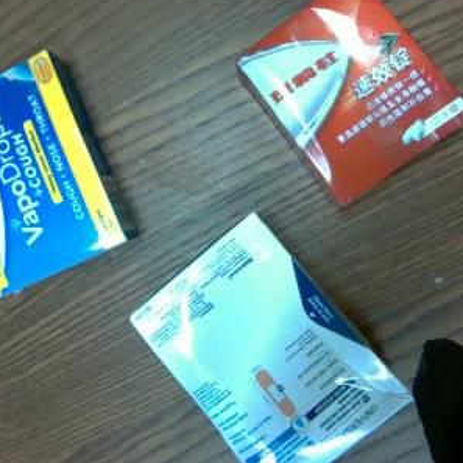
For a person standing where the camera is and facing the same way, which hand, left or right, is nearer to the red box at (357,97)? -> right
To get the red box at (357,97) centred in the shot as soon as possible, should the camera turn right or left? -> right
